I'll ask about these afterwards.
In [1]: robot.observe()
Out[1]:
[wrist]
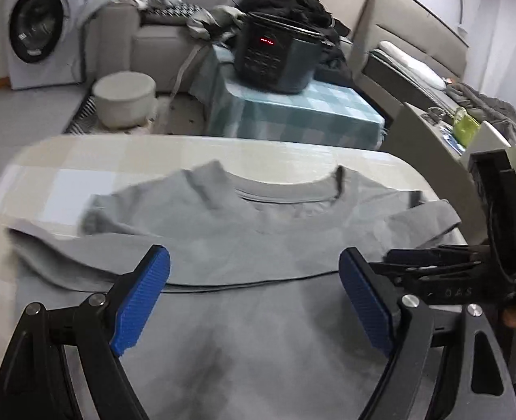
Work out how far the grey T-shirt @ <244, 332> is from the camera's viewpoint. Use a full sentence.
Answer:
From where the picture was taken, the grey T-shirt @ <244, 332> is about 18.1 centimetres away.
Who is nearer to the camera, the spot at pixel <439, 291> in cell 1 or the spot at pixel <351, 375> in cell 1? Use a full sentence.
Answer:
Of the spot at pixel <439, 291> in cell 1 and the spot at pixel <351, 375> in cell 1, the one in front from the camera's view is the spot at pixel <439, 291> in cell 1.
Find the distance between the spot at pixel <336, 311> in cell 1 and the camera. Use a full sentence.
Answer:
From the lens, the spot at pixel <336, 311> in cell 1 is about 21.5 centimetres away.
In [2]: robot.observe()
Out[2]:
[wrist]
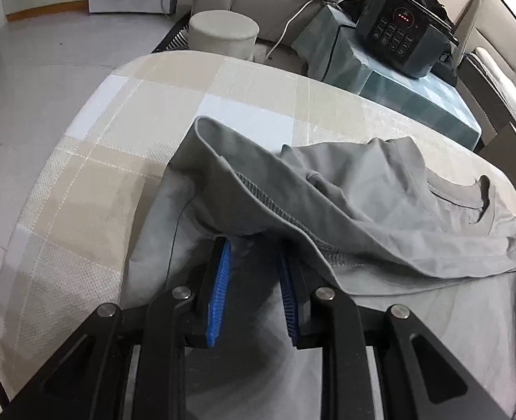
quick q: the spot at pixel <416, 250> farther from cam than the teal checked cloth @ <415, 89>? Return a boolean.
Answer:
False
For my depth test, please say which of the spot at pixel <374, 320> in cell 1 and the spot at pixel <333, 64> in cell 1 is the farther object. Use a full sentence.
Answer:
From the camera's viewpoint, the farther of the spot at pixel <374, 320> in cell 1 and the spot at pixel <333, 64> in cell 1 is the spot at pixel <333, 64> in cell 1.
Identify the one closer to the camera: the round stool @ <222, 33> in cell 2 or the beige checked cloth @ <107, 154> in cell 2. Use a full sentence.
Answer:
Between the round stool @ <222, 33> in cell 2 and the beige checked cloth @ <107, 154> in cell 2, the one more in the foreground is the beige checked cloth.
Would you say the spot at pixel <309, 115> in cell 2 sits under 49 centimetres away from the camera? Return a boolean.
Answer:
True
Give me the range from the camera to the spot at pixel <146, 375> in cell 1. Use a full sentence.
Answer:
Seen from the camera, the spot at pixel <146, 375> in cell 1 lies at a depth of 14.2 centimetres.
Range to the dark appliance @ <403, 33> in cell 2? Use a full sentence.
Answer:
The dark appliance @ <403, 33> in cell 2 has a depth from the camera of 46.0 centimetres.
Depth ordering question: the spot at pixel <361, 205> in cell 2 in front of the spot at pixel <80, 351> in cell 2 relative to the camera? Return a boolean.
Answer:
False
